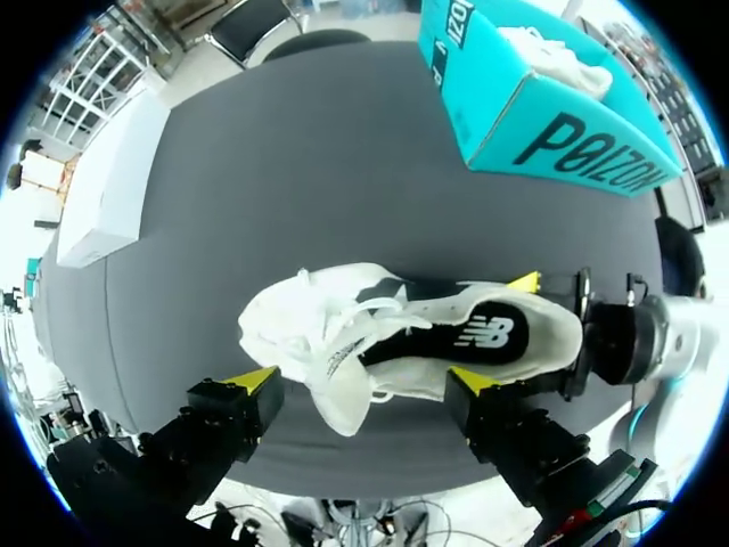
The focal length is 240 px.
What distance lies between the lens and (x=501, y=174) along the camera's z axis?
0.237 meters

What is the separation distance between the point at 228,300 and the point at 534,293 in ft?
1.071

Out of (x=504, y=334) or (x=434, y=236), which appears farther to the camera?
(x=434, y=236)

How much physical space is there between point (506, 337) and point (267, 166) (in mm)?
324

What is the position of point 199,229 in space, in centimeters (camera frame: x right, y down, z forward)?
(-21.6, -6.5, 25.6)

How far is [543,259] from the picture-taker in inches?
9.09

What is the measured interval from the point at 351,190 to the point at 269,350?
0.179 m

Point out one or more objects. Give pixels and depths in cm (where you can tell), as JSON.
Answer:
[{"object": "dark insole", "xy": [477, 335], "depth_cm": 19.9}, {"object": "tongue", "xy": [342, 394]}]

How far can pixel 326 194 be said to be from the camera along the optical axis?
0.248m

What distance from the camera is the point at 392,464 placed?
0.762 ft

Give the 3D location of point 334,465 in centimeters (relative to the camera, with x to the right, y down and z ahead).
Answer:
(-3.9, 23.5, 23.6)

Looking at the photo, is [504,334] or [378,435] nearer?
[504,334]

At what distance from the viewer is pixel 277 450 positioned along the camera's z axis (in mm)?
241

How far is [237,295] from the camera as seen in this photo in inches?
9.81

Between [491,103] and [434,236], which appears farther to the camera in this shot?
[434,236]

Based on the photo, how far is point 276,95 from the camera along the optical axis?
26.0 centimetres

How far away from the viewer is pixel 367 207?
24.4 cm

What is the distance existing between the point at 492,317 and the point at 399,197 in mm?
153
